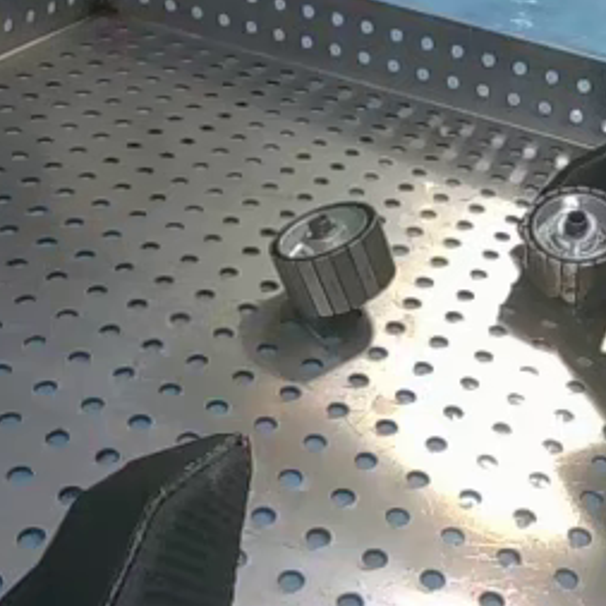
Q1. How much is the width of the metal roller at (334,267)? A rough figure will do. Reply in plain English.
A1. From the image, the width of the metal roller at (334,267) is estimated at 33 millimetres.

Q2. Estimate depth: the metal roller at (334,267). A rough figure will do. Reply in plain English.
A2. The camera's distance to the metal roller at (334,267) comes out to 276 millimetres.

